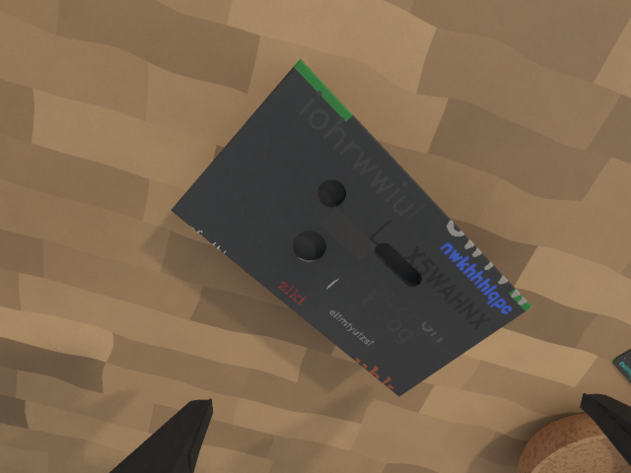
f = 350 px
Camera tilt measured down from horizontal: 67 degrees
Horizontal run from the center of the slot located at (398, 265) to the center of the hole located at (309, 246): 1.2in
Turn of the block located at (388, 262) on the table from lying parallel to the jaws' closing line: 44 degrees
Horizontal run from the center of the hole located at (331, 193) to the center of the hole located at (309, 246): 0.8in
